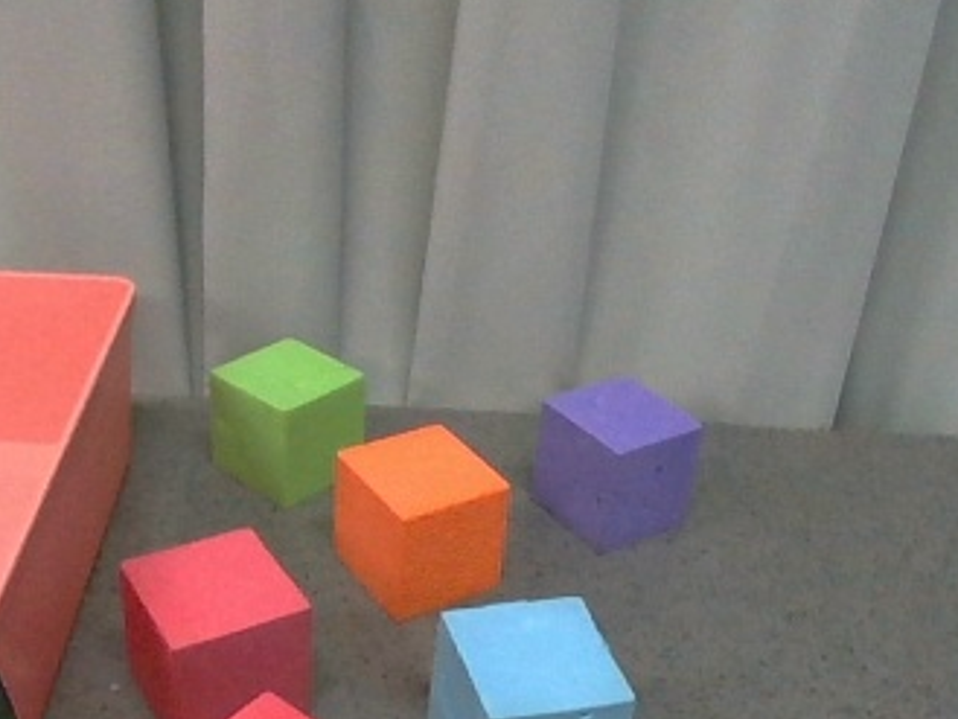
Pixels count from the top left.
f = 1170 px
> Does the width of the purple cube exceed 100 mm? Write 1 for yes and 0 for no.
0
> For this image, determine the depth of the purple cube. I need it in mm. Leave out the unit.
579
